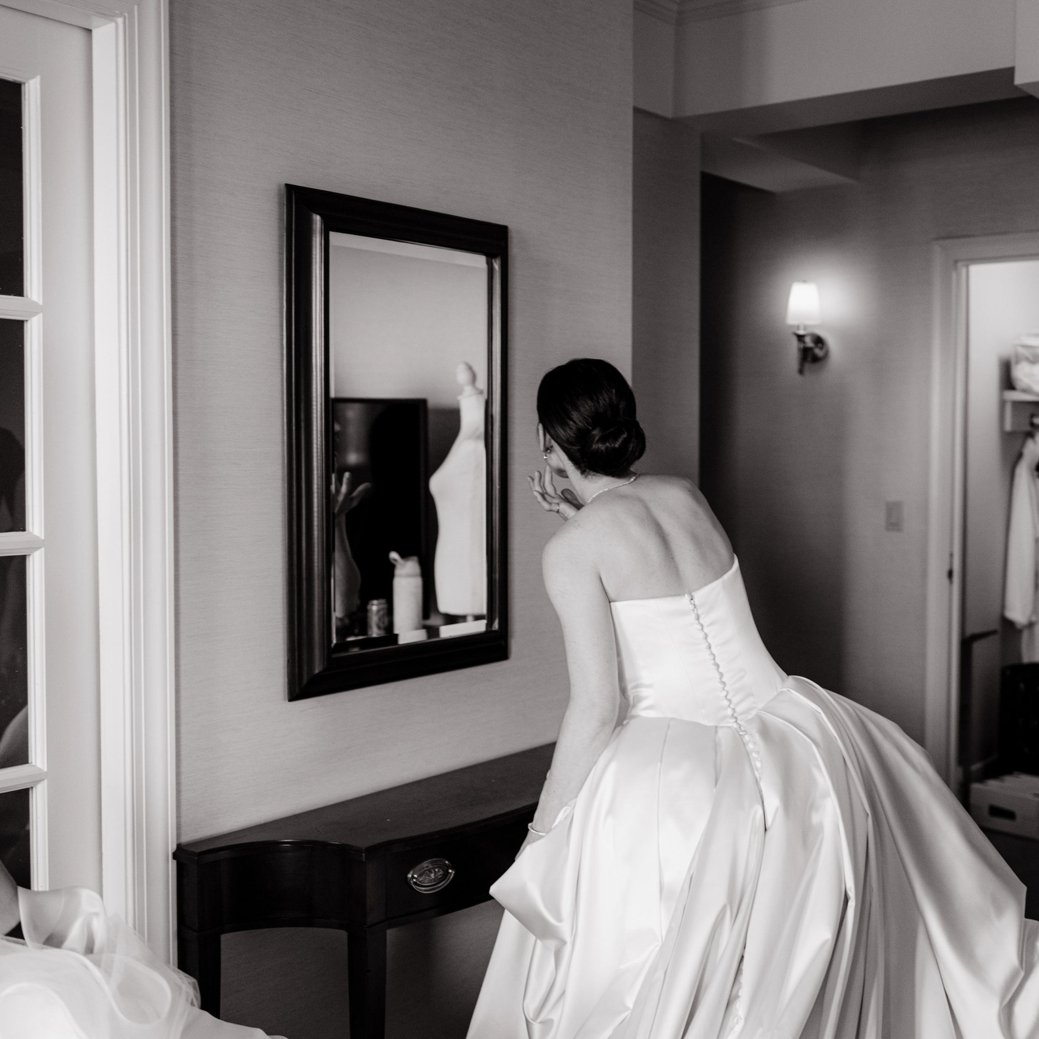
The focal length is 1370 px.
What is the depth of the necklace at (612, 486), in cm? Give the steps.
Edge pixels: (589, 499), (637, 478)
True size: about 9.6 cm
Size in the image = sqrt((637 - 589)^2 + (499 - 478)^2) = 52 px
Depth = focal length * true size / size in the image = 1370 * 9.6 / 52 = 252.9 cm
